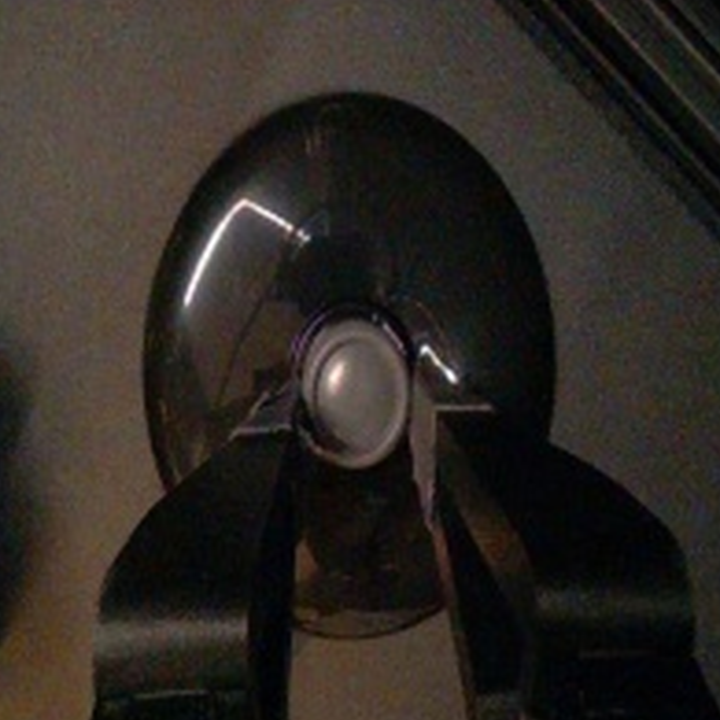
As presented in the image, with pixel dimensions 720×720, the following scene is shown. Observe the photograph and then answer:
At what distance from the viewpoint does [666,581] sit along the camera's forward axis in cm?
7.5

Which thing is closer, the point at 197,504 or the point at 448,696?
the point at 197,504

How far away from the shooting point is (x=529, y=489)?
90mm

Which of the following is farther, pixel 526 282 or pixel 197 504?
pixel 526 282

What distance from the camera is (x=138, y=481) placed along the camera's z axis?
16.4 cm

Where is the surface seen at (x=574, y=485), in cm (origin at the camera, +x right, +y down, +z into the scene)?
(3.2, 1.4, 9.0)

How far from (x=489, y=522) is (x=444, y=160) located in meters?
0.089

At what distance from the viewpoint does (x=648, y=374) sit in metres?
0.179

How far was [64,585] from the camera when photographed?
0.539 ft

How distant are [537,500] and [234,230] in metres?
0.095

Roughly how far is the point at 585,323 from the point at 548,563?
11.2 centimetres

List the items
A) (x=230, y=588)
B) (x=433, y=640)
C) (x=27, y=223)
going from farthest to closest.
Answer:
(x=433, y=640) > (x=27, y=223) > (x=230, y=588)

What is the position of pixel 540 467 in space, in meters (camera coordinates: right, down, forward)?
(0.029, 0.013, 0.096)

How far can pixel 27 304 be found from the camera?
15.6 cm

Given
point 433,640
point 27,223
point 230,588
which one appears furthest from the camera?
point 433,640

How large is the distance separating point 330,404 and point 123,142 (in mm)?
82

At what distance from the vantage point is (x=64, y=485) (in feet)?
0.530

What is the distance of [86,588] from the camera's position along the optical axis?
0.541ft

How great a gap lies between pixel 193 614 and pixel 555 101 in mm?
147

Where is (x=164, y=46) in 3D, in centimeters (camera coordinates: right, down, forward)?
(-5.4, -6.4, 15.3)

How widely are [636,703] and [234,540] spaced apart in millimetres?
53

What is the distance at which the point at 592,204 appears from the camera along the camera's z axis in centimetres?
17.2
